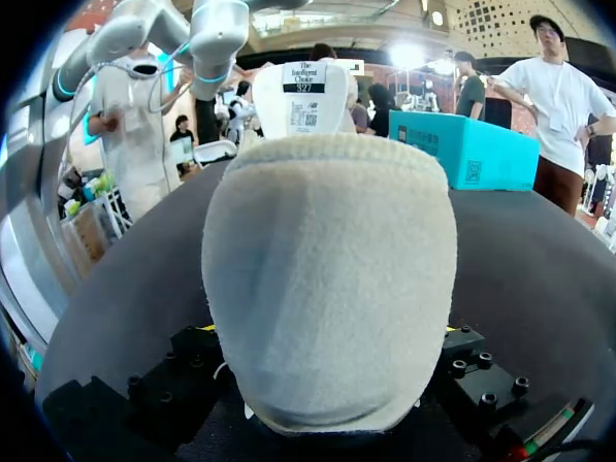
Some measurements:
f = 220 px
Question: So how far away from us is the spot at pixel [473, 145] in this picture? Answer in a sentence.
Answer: The camera is 28.4 cm from the spot at pixel [473, 145].

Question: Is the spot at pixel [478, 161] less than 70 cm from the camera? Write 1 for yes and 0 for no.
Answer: 1

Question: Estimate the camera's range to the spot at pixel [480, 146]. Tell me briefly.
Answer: 28.3 cm or so.

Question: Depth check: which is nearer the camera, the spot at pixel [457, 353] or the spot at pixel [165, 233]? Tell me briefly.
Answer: The spot at pixel [457, 353], it seems.

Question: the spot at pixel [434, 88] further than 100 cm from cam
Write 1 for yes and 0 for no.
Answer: 1

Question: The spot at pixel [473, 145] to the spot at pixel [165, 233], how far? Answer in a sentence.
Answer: They're about 53.9 cm apart.

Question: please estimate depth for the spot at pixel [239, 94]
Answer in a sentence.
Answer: The camera is 258.6 cm from the spot at pixel [239, 94].

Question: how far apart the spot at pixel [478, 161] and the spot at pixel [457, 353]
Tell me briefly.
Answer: roughly 39.8 cm

